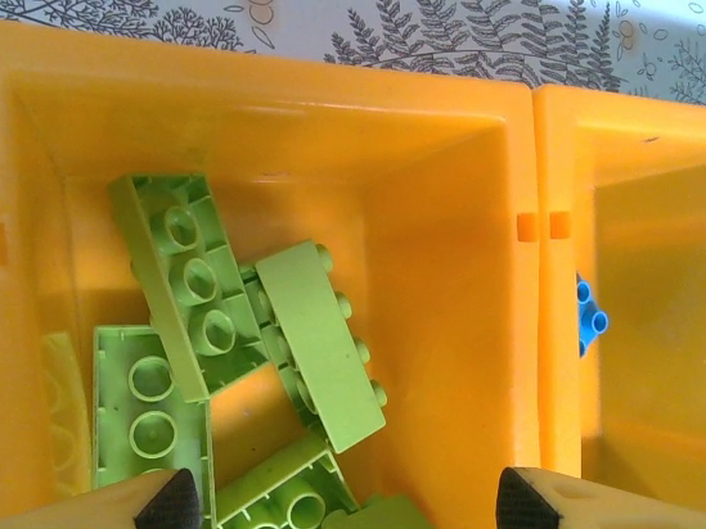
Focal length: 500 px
Of the lime green lego at 185,268 and the blue lego at 594,321, how many sit further left in the photo than the blue lego at 594,321: one or none?
=> One
If the arm is centered on the blue lego at 594,321 and needs to be centered on the lime green lego at 185,268, does it move left or right in the camera view?
=> Left
